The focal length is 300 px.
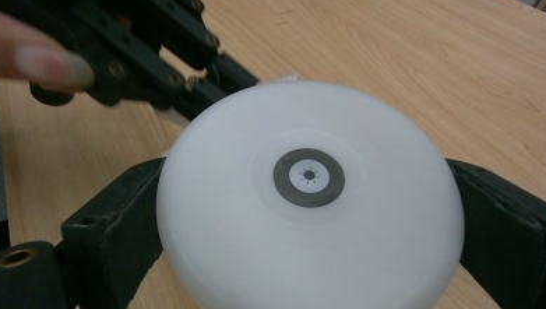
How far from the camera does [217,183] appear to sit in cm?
7.5

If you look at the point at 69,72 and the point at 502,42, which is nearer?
the point at 69,72

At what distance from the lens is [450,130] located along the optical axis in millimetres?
254

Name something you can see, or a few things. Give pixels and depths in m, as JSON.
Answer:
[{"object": "lamp", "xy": [307, 209], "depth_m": 0.072}]

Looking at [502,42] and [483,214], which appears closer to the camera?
[483,214]

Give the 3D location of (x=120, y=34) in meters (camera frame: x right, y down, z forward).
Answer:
(-0.061, -0.048, 0.120)

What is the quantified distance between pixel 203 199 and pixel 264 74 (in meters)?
0.24

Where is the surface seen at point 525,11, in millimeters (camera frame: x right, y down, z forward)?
(317, -179, 376)

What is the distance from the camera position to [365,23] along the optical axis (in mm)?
358

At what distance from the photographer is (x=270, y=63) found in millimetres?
311

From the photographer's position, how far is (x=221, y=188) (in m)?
0.07

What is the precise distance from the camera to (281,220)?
70 millimetres

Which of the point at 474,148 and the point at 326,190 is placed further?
the point at 474,148

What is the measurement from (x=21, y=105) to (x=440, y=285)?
1.140 ft

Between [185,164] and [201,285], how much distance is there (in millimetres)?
30

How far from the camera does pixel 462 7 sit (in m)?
0.38

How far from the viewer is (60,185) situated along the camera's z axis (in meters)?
0.22

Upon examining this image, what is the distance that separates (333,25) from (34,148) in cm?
32.1
